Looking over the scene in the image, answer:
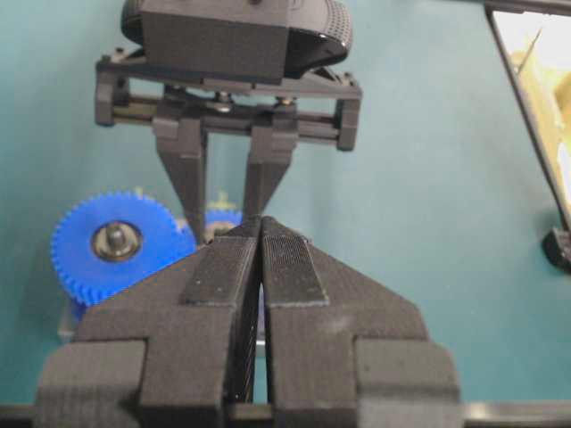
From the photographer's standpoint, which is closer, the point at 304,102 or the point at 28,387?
the point at 28,387

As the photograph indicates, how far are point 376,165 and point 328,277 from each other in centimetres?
41.1

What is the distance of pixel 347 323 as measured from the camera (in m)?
0.083

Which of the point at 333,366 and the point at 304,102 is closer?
the point at 333,366

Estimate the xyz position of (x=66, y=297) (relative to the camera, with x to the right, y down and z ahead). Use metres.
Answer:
(-0.145, 0.060, 0.393)

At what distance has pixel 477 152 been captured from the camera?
20.70 inches

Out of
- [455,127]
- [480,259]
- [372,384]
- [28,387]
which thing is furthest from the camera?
[455,127]

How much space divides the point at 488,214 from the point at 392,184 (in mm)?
85

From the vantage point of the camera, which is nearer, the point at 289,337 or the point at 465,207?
the point at 289,337

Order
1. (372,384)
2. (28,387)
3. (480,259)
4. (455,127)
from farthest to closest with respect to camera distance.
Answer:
(455,127) > (480,259) > (28,387) > (372,384)

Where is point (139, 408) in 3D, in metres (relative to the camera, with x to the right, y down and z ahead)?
(-0.017, 0.025, 0.071)

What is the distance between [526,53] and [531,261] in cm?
28.5

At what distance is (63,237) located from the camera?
0.374 meters

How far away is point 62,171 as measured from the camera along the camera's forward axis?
46.0 cm

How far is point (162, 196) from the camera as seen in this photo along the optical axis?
0.455 m

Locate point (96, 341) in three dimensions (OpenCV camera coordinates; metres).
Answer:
(-0.026, 0.019, 0.081)

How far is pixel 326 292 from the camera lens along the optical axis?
3.70 inches

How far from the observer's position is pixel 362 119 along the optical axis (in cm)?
53.6

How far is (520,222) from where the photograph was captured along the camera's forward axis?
481mm

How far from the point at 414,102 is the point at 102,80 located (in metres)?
0.346

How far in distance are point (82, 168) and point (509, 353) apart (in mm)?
358

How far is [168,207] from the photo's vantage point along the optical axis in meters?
0.449

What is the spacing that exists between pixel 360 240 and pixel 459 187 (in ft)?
0.372
